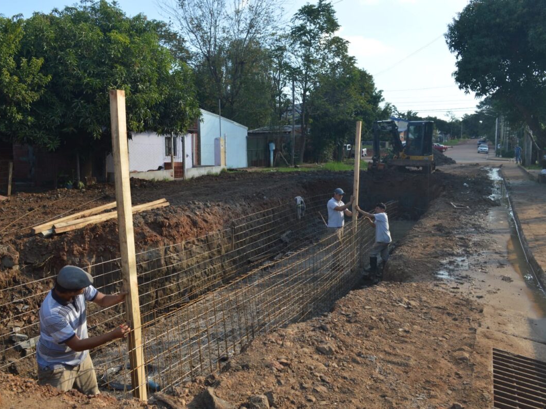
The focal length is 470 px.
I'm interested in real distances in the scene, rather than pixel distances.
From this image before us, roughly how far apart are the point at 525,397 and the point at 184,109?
477 inches

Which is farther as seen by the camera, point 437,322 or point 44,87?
point 44,87

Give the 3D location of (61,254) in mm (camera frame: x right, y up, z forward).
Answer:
(-3188, -753, 7006)

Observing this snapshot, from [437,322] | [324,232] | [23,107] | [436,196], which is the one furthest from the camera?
[436,196]

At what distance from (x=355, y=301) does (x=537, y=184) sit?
657 inches

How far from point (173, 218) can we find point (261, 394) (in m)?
5.70

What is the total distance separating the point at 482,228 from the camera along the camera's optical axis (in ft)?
37.1

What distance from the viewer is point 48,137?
11.7 meters

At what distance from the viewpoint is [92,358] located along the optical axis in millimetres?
6250

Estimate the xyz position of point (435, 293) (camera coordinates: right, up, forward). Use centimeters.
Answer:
(221, -122, 647)

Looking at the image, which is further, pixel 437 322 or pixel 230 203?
pixel 230 203

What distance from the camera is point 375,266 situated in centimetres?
949

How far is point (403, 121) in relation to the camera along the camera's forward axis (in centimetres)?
2088

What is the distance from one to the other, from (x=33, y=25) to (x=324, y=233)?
9.46m

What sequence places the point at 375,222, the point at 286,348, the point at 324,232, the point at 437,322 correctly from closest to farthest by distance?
the point at 286,348, the point at 437,322, the point at 375,222, the point at 324,232

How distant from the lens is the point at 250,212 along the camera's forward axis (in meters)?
11.7

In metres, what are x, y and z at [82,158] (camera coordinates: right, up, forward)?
(-6.02, 1.47, 14.72)

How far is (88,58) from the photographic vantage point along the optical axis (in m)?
12.2

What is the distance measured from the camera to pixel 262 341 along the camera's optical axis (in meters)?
4.66

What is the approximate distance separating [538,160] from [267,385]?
1113 inches

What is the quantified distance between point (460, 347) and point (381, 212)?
4.78 meters

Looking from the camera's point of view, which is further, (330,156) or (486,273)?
(330,156)

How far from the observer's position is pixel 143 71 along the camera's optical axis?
1279 cm
